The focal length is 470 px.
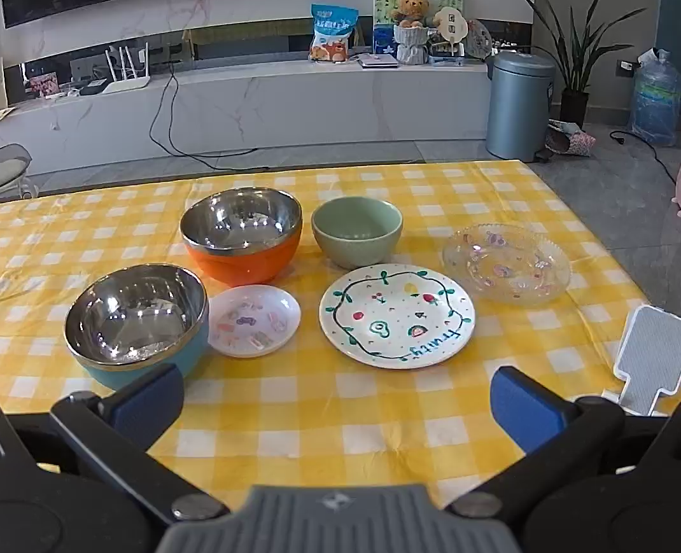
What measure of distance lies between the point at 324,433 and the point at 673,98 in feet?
8.000

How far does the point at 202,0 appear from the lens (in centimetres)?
172.0

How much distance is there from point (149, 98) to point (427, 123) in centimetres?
113.7

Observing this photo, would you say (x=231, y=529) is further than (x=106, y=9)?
No

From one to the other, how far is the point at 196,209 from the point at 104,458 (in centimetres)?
46.8

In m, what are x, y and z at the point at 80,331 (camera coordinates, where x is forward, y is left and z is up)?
(0.366, 0.223, -0.049)

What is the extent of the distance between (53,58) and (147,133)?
707 millimetres

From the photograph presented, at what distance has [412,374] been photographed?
40.6 cm

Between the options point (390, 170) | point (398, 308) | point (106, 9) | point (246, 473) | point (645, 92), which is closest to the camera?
point (246, 473)

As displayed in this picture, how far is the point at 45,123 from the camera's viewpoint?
1703mm

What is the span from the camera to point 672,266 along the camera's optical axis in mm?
1188

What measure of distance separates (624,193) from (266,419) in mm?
1694

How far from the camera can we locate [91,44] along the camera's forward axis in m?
1.763

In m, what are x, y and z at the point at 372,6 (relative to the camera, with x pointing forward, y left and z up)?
(1.800, -0.138, 1.143)

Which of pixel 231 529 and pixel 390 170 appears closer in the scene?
pixel 231 529

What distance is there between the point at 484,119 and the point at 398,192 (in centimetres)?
140.4

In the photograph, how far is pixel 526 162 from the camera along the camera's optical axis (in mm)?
1756

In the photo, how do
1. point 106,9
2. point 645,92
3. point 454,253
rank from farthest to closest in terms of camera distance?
point 645,92, point 106,9, point 454,253

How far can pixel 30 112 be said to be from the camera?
167.0cm

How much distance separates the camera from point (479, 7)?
1816 mm

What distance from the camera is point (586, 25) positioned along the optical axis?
65.80 inches

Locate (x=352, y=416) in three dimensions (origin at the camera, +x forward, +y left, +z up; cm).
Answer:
(37.2, -1.0, -11.2)

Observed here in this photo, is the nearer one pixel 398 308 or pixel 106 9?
pixel 398 308
